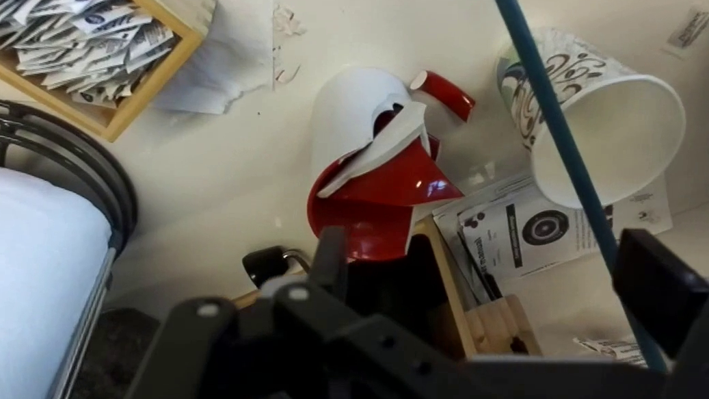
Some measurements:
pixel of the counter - 388,1
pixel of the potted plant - No potted plant in view
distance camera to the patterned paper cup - 26.6 cm
